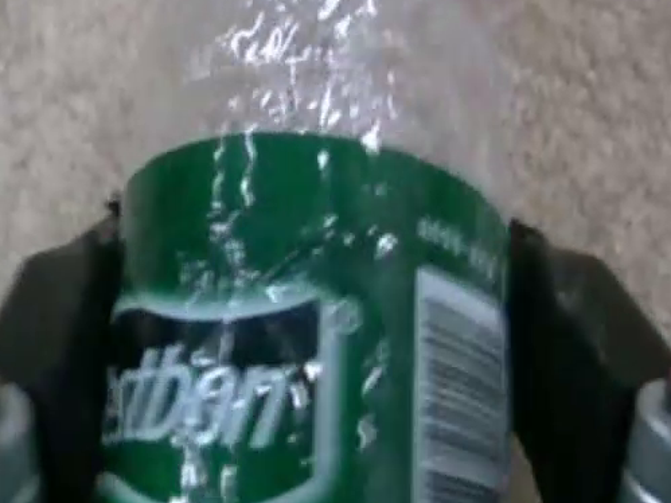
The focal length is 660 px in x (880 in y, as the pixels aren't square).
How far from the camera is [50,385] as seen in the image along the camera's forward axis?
81 mm

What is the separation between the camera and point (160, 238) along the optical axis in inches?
3.59

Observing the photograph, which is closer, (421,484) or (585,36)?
(421,484)

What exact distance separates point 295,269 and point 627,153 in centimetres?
8.6

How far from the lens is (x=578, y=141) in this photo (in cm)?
14.1

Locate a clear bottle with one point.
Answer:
(308, 303)

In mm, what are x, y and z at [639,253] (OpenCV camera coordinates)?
(58, 0, 136)

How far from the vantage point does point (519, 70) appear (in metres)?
0.144

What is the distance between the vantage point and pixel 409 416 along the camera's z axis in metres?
0.085

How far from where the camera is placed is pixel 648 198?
0.454 feet

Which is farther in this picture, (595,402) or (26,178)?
(26,178)

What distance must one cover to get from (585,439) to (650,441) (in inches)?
0.44

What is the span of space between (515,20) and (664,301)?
5.2 cm

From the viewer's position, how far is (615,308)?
0.101 metres

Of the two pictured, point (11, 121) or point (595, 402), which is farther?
point (11, 121)

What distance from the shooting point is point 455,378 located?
0.301 ft

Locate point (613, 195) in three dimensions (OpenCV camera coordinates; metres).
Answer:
(0.055, -0.008, 0.138)
